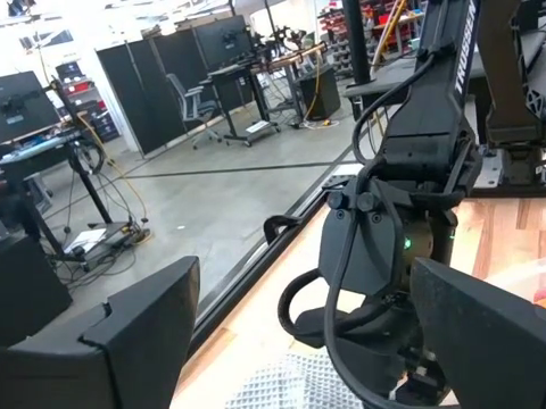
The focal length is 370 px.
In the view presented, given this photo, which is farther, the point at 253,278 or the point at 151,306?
the point at 253,278

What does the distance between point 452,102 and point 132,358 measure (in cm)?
26.7

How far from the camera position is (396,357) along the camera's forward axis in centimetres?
24.2

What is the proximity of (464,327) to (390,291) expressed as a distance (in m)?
0.158

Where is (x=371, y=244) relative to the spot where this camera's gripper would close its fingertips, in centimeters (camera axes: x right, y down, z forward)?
(5.4, 0.7, 13.2)

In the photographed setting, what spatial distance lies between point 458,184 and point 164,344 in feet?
0.763

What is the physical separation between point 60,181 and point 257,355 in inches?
177.67

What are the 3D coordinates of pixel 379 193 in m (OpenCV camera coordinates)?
(0.070, -0.007, 0.242)

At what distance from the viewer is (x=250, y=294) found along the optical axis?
0.666 m

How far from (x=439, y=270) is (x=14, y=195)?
10.903 feet

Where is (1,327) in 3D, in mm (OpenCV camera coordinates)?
(-1606, 731, 2148)

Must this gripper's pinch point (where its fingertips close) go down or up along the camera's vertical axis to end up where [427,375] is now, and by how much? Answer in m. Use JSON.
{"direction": "down", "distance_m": 0.099}

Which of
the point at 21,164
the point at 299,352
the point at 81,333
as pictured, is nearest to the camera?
the point at 81,333

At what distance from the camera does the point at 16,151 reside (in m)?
2.740

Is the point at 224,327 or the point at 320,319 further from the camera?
the point at 224,327

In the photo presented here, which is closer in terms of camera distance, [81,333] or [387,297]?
[81,333]

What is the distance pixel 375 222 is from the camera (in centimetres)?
24.2

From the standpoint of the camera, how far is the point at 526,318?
0.219ft

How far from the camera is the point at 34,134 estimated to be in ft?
9.582

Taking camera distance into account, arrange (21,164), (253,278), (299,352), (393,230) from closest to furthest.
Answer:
(393,230) < (299,352) < (253,278) < (21,164)

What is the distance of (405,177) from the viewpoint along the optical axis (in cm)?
26.6

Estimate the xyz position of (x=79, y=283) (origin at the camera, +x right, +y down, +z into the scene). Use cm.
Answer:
(-141.6, 57.7, 266.6)

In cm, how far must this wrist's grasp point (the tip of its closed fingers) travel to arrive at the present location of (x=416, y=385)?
20.1

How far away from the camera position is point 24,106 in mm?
2715

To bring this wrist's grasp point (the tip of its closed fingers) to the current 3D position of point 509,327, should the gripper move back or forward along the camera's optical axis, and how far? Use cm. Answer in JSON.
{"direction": "back", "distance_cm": 4.2}

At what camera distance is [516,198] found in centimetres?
67.6

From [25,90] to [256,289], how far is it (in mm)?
2921
